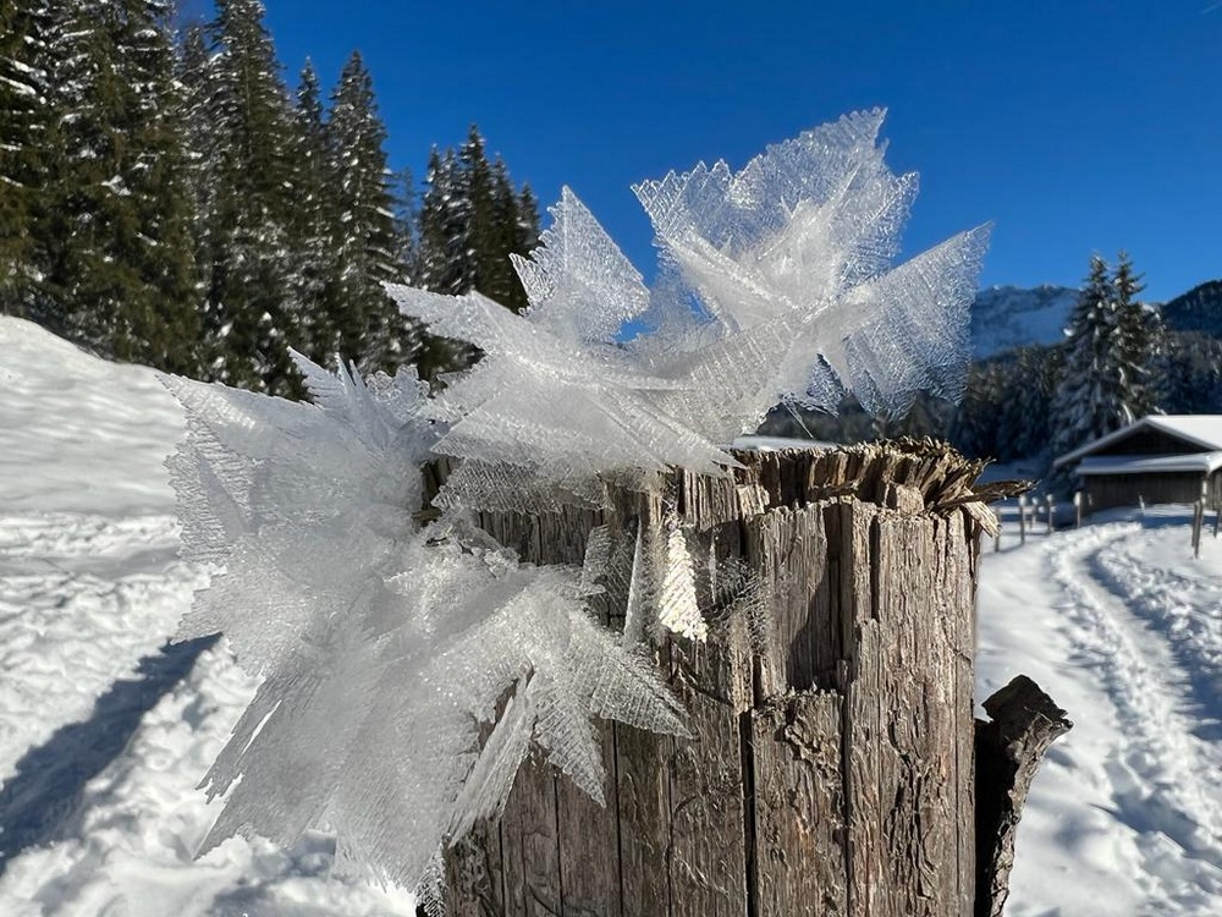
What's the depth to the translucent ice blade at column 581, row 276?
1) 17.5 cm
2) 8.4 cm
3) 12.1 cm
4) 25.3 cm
4
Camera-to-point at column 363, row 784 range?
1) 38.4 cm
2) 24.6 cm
2
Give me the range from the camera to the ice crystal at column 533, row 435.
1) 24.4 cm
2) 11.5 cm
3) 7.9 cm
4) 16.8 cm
1
